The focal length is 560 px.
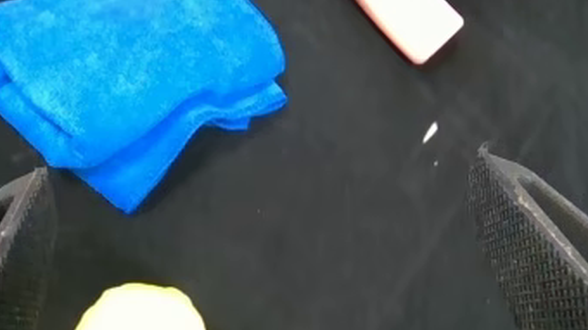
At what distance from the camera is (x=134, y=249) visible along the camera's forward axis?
27.7 cm

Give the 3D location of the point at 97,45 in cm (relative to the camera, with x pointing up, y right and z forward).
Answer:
(6.1, -10.1, 28.0)

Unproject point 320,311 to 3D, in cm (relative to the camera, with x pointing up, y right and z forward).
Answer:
(-8.1, 1.4, 30.8)

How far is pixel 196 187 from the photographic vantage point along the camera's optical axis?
30.8cm

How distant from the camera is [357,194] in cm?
35.4

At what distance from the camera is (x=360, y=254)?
1.104 ft

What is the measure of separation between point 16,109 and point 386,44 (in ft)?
0.87

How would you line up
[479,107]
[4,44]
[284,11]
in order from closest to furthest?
[4,44] < [284,11] < [479,107]

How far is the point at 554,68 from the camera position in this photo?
1.622 ft

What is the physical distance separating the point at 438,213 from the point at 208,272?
164mm

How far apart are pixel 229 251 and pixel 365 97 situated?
156 mm

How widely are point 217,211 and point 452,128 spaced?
0.20m

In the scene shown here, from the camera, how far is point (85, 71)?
269 mm

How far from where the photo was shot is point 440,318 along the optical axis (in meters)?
0.34

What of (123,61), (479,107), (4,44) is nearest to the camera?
(4,44)

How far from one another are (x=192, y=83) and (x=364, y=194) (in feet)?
0.42

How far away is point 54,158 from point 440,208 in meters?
0.24

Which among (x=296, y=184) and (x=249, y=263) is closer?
(x=249, y=263)

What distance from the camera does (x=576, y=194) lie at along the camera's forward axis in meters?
0.44

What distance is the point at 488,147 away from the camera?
423mm

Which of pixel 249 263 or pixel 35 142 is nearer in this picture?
pixel 35 142

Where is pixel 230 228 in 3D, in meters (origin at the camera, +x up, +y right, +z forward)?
(-0.036, -0.035, 0.306)

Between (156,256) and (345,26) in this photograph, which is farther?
(345,26)
